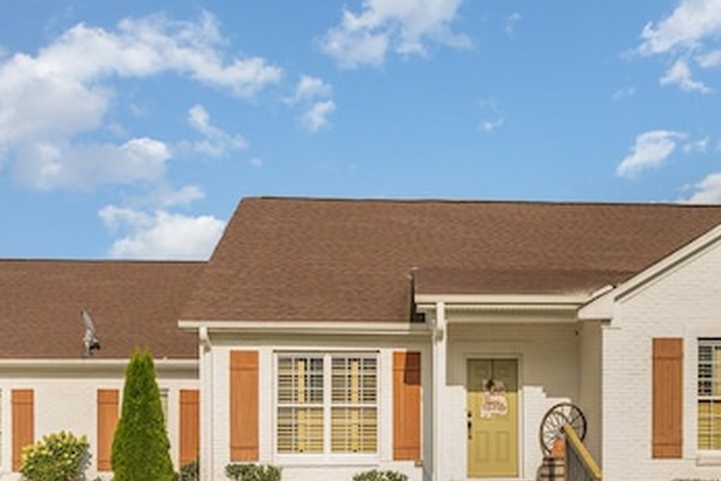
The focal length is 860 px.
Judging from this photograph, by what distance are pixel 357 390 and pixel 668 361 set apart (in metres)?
5.13

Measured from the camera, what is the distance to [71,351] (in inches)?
717

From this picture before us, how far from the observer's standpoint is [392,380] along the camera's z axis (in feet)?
46.7

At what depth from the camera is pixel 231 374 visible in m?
14.2

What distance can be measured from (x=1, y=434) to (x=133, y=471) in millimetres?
5284

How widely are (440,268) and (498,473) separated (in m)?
3.77

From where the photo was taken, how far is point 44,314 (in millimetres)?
19591

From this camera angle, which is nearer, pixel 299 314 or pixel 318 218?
pixel 299 314

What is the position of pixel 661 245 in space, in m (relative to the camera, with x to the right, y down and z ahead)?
(5.92, 0.09, 16.30)

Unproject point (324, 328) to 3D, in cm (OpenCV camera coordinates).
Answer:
(-57, 144, 1403)

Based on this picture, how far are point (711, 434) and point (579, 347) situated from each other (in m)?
2.90

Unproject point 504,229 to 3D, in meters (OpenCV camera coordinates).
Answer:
(2.91, -0.23, 17.18)

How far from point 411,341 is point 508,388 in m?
1.90

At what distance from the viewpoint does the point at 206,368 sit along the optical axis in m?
14.4

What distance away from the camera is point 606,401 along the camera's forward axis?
482 inches

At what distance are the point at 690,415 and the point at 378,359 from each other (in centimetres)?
514

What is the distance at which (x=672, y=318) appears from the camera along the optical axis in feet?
40.4

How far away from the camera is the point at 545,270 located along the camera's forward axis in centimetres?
1450

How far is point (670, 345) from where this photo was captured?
481 inches

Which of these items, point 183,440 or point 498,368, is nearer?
point 498,368

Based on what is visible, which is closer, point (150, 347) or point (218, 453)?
point (218, 453)
